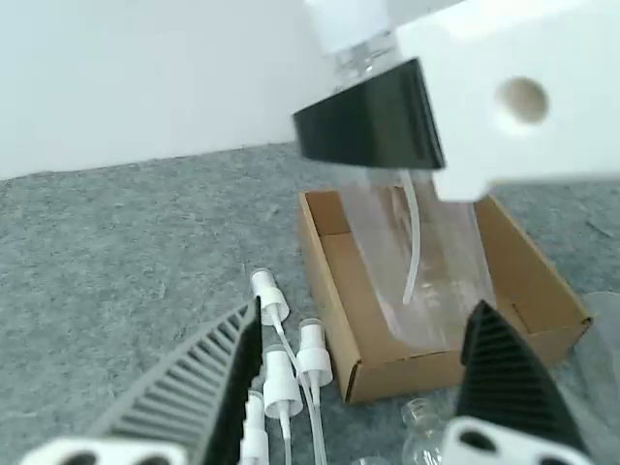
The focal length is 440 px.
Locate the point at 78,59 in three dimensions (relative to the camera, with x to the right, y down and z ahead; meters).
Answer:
(-0.250, -0.192, 0.475)

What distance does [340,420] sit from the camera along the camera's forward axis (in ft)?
1.044

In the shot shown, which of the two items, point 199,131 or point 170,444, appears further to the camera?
point 199,131

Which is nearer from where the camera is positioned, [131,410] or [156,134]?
[131,410]

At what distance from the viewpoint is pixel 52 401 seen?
34.2 centimetres

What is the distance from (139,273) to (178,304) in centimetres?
5.6

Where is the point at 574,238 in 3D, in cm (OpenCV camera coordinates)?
(28.6, 0.2, 47.2)

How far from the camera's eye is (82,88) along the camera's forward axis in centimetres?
49.8

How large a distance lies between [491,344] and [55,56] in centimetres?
52.6

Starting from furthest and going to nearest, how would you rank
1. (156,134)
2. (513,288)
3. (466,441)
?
(156,134) > (513,288) > (466,441)

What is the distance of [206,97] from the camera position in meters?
0.546

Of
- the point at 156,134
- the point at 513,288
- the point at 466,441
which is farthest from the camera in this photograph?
the point at 156,134

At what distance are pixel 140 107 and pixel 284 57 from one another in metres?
0.185

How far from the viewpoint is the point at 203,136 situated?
580 millimetres

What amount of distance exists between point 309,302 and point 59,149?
1.222 ft

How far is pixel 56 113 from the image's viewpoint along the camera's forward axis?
51.1 centimetres

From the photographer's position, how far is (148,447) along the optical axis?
0.238 ft

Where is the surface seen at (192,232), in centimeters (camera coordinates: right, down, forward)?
(-12.6, -0.4, 46.9)

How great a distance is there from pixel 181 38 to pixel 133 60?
2.37 inches

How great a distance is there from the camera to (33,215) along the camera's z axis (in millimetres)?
474

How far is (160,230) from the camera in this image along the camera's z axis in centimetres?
46.8

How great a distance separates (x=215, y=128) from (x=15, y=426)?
393 millimetres

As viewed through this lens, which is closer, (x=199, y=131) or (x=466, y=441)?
(x=466, y=441)
